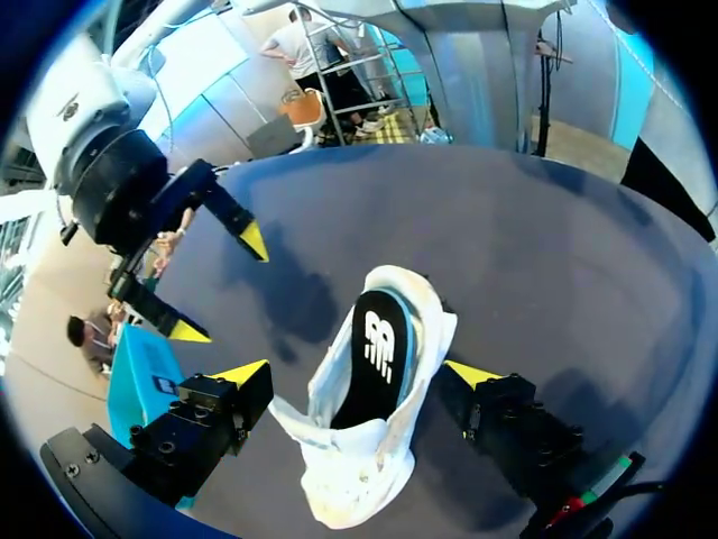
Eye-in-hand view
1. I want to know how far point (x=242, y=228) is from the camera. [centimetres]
18.1 centimetres.
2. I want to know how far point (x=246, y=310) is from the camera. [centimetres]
39.3 centimetres.
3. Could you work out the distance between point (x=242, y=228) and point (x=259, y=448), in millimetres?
311 millimetres.
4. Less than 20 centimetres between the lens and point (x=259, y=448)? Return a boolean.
False
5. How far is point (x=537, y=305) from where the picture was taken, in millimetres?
214 millimetres.
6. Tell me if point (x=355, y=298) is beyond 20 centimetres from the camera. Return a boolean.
True
